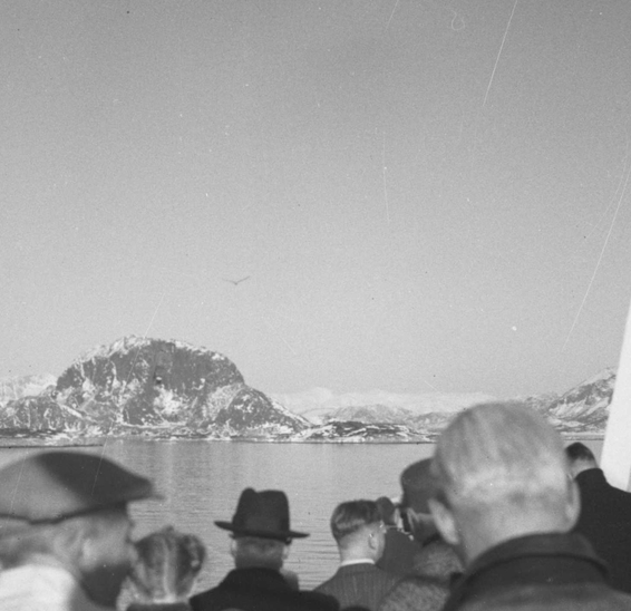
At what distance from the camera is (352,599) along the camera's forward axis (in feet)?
14.5

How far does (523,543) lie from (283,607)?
1883 mm

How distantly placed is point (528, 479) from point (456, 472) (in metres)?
0.13

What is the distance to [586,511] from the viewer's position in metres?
5.02

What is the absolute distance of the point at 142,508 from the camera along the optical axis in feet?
155

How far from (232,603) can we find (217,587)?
0.81ft

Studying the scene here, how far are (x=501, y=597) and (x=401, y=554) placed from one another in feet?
16.1

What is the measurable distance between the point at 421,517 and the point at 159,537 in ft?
4.90

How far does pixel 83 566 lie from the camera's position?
2108mm

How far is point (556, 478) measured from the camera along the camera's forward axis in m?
2.05

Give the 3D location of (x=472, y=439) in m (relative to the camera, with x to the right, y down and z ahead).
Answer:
(0.29, 0.26, 2.07)

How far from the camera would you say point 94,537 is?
2117 millimetres

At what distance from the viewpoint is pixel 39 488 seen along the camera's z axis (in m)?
2.10

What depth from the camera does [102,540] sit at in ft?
7.00

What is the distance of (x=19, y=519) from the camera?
2.06 metres

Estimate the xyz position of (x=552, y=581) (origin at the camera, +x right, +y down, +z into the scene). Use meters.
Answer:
(0.42, 0.49, 1.95)

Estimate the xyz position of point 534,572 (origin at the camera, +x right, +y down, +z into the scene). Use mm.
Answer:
(386, 479, 1954)

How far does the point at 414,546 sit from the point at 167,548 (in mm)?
3347
